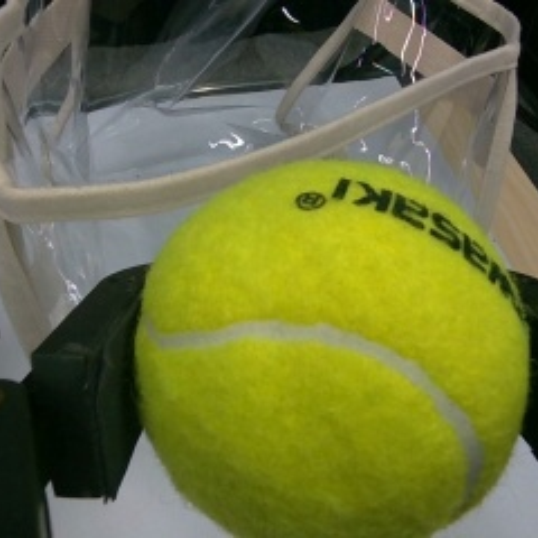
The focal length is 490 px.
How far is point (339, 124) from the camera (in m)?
0.15
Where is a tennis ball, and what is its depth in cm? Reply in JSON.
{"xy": [332, 337], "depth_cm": 6.1}
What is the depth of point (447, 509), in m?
0.07
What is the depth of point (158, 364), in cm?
7.1
